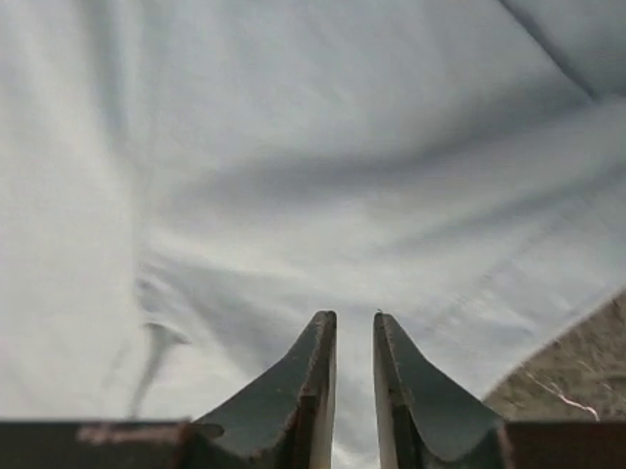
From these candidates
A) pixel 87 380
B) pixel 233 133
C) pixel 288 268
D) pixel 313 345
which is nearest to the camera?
pixel 313 345

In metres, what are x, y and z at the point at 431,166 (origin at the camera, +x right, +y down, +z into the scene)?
(0.039, -0.023, 0.185)

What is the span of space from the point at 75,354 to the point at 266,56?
10.27 inches

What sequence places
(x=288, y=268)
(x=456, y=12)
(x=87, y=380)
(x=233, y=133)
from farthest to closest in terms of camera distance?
(x=87, y=380) > (x=288, y=268) > (x=233, y=133) > (x=456, y=12)

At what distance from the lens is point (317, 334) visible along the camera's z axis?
0.126 m

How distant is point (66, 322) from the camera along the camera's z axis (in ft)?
1.174

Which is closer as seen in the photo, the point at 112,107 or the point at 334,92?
the point at 334,92

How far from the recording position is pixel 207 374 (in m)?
0.294

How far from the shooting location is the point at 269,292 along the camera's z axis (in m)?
0.249

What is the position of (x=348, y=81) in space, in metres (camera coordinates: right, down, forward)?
(0.012, -0.050, 0.184)

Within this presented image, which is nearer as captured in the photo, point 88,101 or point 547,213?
point 547,213

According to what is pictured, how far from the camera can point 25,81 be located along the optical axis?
0.890ft

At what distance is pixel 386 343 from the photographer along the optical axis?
0.119 metres

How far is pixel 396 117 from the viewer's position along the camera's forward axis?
18.2 cm

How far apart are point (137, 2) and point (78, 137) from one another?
0.078m

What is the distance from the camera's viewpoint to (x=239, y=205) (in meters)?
0.233

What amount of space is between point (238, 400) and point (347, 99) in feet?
0.401

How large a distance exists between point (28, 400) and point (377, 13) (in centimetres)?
41.3

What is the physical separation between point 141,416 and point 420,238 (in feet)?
0.785

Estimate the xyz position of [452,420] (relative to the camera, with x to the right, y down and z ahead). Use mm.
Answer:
(20, 26, 77)

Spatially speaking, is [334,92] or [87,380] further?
[87,380]

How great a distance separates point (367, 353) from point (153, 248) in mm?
118

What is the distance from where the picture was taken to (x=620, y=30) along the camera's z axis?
14.2cm
